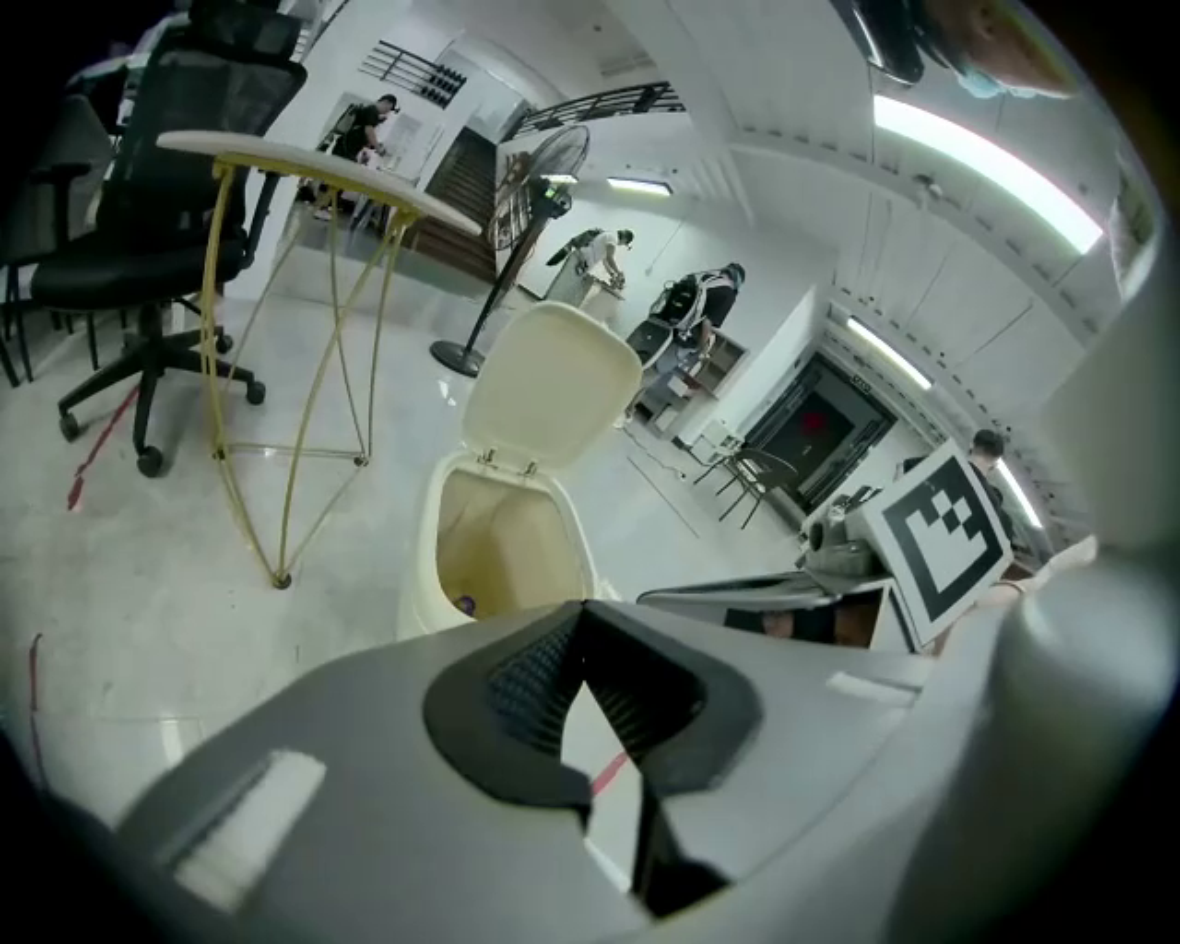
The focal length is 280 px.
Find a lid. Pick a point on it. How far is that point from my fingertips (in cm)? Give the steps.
Where the fingertips would meet: at (605, 595), depth ≈ 11.0 cm
Lid: at (554, 378), depth ≈ 32.8 cm
Forward = object depth − fingertip depth = 32.8 − 11.0 = 21.8 cm
Right of the fingertips ≈ -4.7 cm
Down from the fingertips ≈ -16.2 cm
Distance = √(forward² + right² + down²) = √(21.8² + (-4.7)² + (-16.2)²) = 27.6 cm
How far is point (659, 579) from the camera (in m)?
1.09
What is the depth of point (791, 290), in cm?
233.9
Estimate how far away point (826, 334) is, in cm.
362.0
